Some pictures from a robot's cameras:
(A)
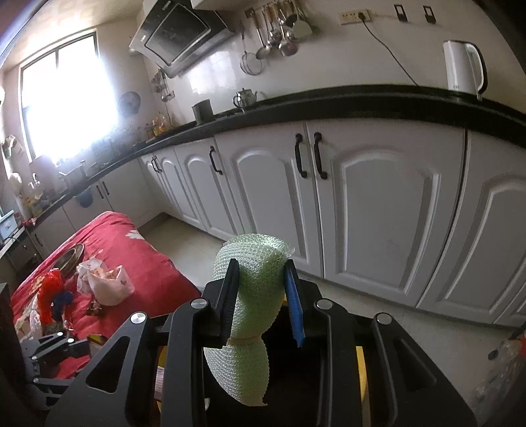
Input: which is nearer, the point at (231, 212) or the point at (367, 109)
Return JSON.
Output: {"value": "point at (367, 109)"}
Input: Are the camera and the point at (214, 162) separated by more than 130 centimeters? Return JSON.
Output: {"value": false}
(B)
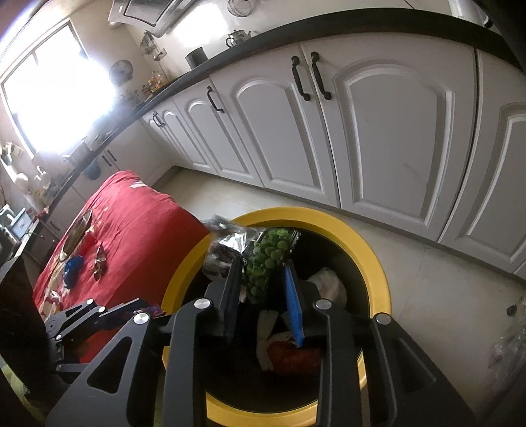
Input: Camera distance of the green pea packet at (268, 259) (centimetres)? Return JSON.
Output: {"value_cm": 11.1}
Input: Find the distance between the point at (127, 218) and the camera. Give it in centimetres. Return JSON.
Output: {"value_cm": 31.2}
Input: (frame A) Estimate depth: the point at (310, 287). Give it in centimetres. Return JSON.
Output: {"value_cm": 9.3}
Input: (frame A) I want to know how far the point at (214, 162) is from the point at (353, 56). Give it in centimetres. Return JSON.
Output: {"value_cm": 82.7}
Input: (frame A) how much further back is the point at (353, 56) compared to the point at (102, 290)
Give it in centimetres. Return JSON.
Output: {"value_cm": 43.2}
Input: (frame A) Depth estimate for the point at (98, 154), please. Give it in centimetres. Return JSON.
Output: {"value_cm": 156.7}
